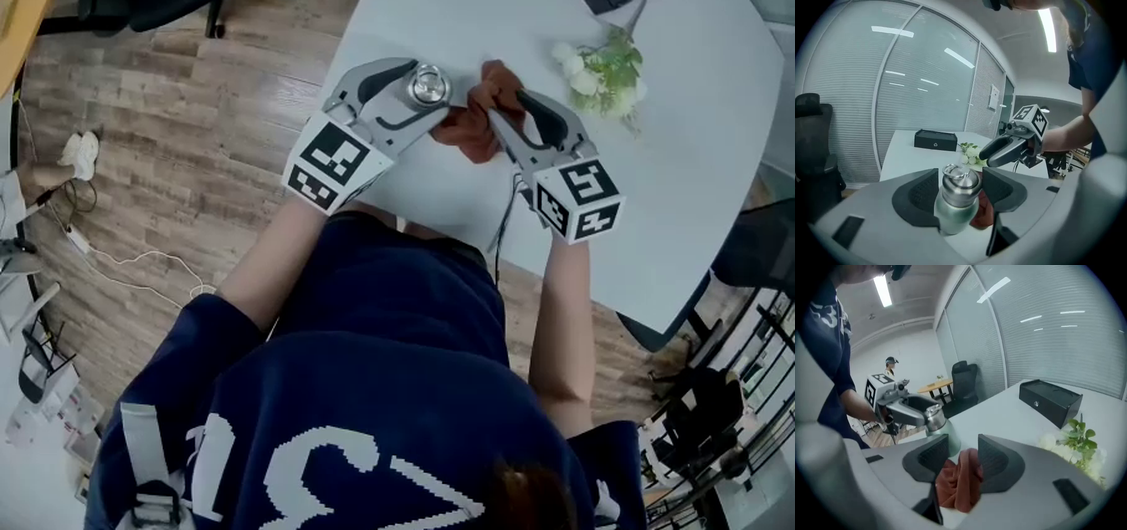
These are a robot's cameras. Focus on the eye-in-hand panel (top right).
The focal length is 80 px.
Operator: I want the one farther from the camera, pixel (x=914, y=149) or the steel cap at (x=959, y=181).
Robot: pixel (x=914, y=149)
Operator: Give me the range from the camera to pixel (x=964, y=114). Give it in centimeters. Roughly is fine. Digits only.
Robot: 113
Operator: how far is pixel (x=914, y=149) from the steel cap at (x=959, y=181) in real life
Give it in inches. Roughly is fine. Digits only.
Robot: 16
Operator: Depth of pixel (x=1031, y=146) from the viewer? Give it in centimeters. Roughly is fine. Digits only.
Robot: 15
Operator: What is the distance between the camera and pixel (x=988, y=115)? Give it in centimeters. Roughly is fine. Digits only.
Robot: 151
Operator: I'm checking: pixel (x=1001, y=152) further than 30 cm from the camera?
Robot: No
